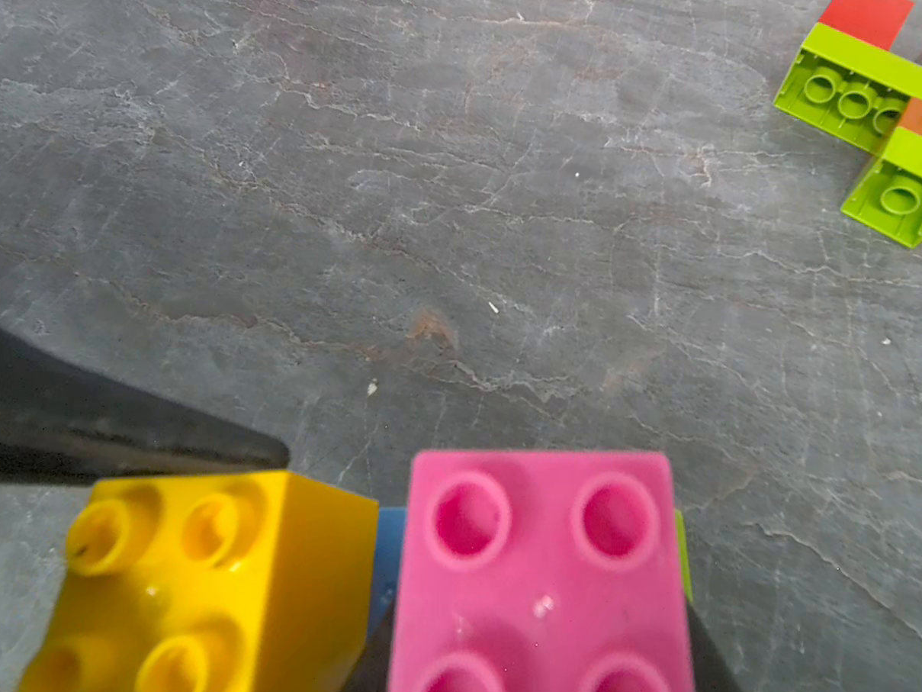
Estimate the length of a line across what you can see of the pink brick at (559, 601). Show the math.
Physical span ≈ 3.1 cm
Opposite edges: (398, 601), (684, 601)
Span in pixels = 684 - 398 = 286 px
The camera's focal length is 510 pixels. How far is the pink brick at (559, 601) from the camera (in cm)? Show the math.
Distance from the camera = focal length · physical span / span in pixels = 510 · 3.1 / 286 = 5.5 cm
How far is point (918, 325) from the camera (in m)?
0.198
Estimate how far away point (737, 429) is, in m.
0.180
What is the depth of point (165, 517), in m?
0.075
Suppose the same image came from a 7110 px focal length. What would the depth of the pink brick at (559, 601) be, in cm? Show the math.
Distance from the camera = focal length · physical span / span in pixels = 7110 · 3.1 / 286 = 77.1 cm
